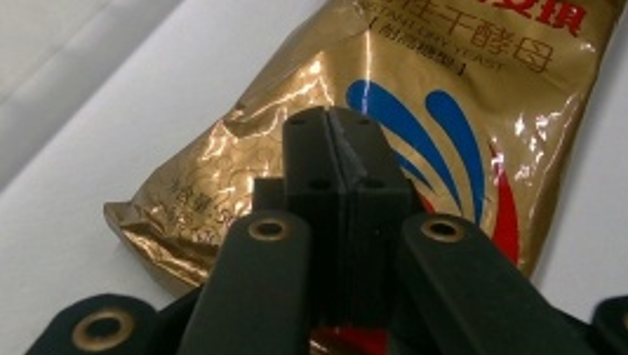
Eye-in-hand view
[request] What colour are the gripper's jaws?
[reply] Black.
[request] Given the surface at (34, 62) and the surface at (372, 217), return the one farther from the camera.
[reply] The surface at (34, 62)
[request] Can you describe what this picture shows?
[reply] A black robotic gripper with closed jaws is in front of a shiny foil packet with blue and red markings, lying on a pale surface.
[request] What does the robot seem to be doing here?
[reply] It seems to be reaching towards a foil packet, perhaps to pick it up.
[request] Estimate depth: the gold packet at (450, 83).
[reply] Roughly 11.6 centimetres
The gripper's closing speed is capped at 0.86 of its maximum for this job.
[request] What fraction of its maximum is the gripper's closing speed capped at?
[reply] 0.86 of its maximum.
